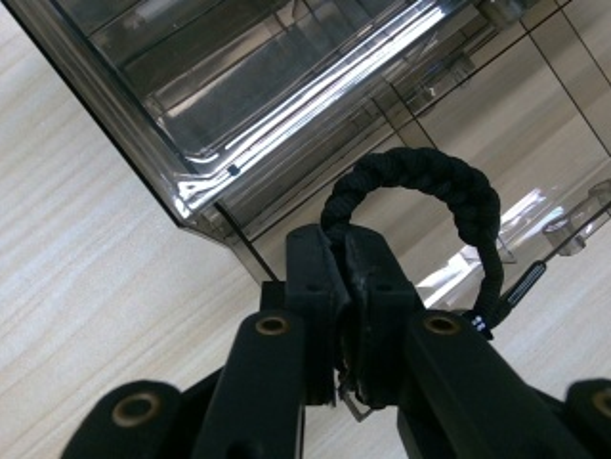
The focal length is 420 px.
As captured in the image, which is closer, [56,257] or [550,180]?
[56,257]

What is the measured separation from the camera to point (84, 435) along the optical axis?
5.1 cm

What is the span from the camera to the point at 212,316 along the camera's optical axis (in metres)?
0.185

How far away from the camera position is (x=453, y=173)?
0.330ft

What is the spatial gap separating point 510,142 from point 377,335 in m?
0.170

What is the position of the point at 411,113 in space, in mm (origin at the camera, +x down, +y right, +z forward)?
(-56, 52, 203)

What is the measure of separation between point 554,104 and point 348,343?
194 mm

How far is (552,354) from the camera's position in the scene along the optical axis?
20.1 centimetres

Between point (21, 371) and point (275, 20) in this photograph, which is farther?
point (275, 20)

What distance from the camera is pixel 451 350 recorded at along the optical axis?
0.065 meters

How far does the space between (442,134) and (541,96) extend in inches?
2.29

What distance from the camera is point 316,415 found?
0.609 ft

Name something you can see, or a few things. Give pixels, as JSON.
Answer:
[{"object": "black braided bracelet", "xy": [428, 192]}]

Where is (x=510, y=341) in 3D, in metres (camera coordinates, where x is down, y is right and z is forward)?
(0.054, 0.098, 0.199)

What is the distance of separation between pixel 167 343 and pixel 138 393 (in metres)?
0.131

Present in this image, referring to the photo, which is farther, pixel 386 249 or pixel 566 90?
pixel 566 90

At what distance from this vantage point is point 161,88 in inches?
7.61

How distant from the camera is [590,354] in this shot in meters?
0.203
